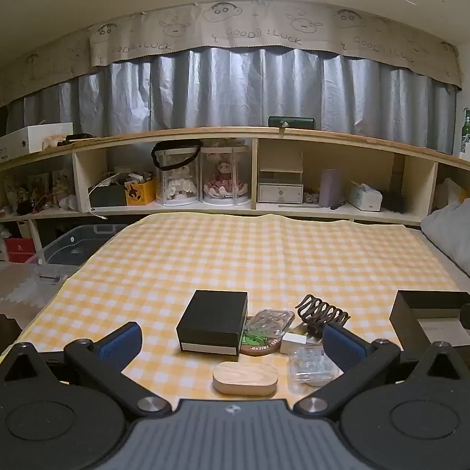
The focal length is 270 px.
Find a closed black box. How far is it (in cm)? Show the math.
Pixel: (213, 323)
Edge pixels: (181, 317), (244, 325)
Size in pixels = sqrt((244 - 181)**2 + (325 - 317)**2) = 64 px
Actual size ~ 10.1 cm
Distance = focal length * actual size / size in pixels = 270 * 10.1 / 64 = 42.6 cm
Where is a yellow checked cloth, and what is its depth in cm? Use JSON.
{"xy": [233, 257], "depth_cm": 70.0}
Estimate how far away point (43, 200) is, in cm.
109.1
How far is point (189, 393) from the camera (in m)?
0.347
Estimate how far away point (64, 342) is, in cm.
40.5
